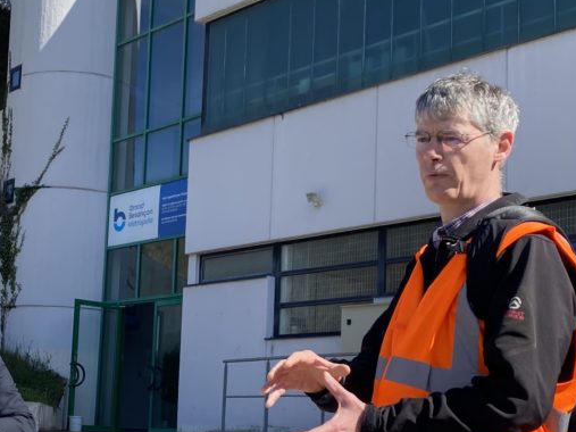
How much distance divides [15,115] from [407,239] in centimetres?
1013

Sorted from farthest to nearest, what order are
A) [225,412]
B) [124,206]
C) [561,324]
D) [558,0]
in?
[124,206] → [225,412] → [558,0] → [561,324]

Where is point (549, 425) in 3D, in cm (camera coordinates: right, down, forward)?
(56, 45, 228)

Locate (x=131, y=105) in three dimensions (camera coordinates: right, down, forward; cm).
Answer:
(-308, -217, 2060)

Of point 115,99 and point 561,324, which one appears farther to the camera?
point 115,99

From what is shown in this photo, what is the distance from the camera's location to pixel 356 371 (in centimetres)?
274

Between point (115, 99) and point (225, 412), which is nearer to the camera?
point (225, 412)

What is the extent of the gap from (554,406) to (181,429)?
15.2 metres

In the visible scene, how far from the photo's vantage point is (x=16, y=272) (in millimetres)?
20217

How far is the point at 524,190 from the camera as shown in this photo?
1343 centimetres

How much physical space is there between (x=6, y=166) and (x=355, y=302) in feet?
31.5

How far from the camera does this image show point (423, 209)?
14079mm

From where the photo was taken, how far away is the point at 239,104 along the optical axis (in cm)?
1734

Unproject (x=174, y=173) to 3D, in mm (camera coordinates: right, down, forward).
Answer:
(-2079, -775, 19122)

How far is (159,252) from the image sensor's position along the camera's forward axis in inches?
753

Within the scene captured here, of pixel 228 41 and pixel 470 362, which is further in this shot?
pixel 228 41

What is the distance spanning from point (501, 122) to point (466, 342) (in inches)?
22.1

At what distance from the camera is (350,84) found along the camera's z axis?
15.6 meters

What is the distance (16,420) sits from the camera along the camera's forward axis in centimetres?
369

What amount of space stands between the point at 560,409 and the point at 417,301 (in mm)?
395

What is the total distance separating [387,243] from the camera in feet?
48.5

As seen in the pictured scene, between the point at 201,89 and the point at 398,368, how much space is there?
54.2 ft

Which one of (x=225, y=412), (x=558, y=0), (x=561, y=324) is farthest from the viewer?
(x=225, y=412)
